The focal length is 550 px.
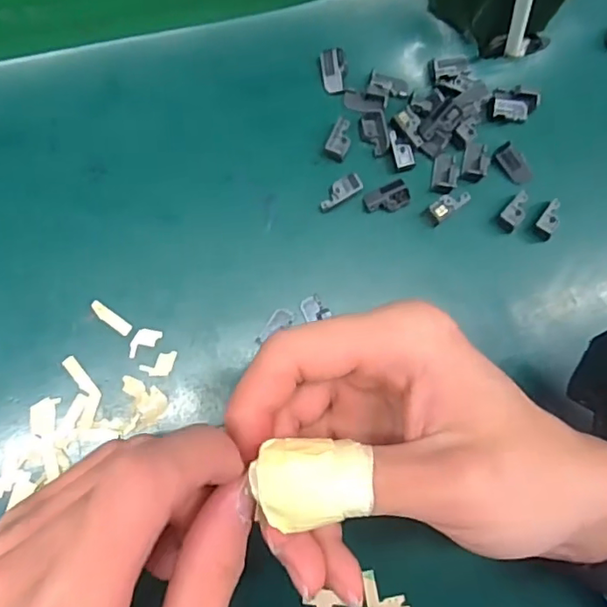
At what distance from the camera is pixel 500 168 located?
11.52 inches

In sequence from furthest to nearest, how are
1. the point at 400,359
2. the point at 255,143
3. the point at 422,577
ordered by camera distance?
the point at 255,143 → the point at 422,577 → the point at 400,359

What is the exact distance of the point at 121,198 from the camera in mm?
269

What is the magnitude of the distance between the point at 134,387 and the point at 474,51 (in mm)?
245

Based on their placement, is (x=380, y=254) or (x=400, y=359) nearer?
(x=400, y=359)

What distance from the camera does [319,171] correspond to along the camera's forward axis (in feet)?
0.929

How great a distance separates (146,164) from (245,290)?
8.1 cm

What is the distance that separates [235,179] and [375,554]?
0.191 m

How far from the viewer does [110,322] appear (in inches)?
10.07

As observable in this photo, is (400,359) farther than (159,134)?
No

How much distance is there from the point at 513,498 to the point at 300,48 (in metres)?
0.236

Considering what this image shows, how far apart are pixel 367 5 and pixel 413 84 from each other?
4.7 cm

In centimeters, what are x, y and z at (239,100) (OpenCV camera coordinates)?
(-3.3, -10.5, 28.3)

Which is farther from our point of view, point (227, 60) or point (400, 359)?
point (227, 60)

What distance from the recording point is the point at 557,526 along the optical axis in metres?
0.172

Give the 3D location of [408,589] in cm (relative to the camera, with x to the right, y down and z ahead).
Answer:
(4.7, 12.9, 25.0)

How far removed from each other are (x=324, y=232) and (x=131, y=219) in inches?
3.75

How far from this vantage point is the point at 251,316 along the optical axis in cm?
26.5

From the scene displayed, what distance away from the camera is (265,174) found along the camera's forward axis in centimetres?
28.0

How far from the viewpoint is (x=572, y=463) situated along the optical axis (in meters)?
0.184

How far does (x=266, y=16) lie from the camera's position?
0.940ft

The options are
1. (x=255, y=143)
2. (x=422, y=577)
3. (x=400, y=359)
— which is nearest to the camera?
(x=400, y=359)

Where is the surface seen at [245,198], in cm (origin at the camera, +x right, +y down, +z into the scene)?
(-2.9, -5.3, 27.6)
